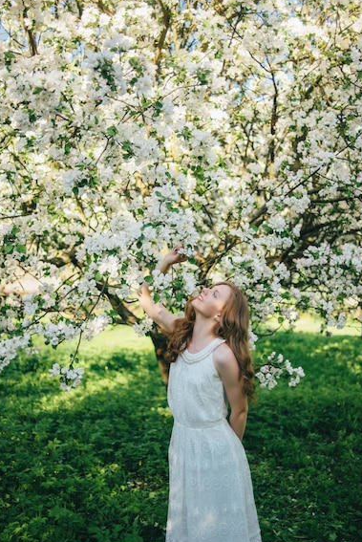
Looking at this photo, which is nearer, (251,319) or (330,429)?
(251,319)

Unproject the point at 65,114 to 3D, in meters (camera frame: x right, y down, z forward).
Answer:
(-0.77, -1.04, 3.43)

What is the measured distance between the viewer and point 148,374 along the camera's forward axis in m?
11.0

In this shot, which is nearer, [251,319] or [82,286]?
[82,286]

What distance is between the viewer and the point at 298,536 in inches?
187

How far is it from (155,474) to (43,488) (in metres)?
1.43

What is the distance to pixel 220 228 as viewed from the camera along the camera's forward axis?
19.2 ft

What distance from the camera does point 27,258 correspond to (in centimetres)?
480

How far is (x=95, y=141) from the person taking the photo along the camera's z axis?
4.00m

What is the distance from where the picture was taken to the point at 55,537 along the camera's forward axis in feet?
13.6

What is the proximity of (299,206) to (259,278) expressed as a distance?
0.83 metres

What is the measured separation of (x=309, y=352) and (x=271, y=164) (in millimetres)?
7083

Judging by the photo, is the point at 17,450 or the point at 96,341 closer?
the point at 17,450

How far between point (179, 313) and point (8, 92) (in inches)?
78.8

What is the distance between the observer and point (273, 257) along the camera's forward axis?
6171 millimetres

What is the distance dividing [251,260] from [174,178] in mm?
892

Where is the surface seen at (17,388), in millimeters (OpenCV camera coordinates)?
(-2987, 2148, 9450)

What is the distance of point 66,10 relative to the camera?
6.20 meters

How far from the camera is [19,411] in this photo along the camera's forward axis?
788 cm

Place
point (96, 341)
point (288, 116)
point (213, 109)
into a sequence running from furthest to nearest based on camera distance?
point (96, 341)
point (288, 116)
point (213, 109)

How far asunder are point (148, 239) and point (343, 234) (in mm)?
3931

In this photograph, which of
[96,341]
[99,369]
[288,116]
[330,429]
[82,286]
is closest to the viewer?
[82,286]

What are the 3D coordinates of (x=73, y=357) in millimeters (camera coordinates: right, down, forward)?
(-719, 579, 3441)
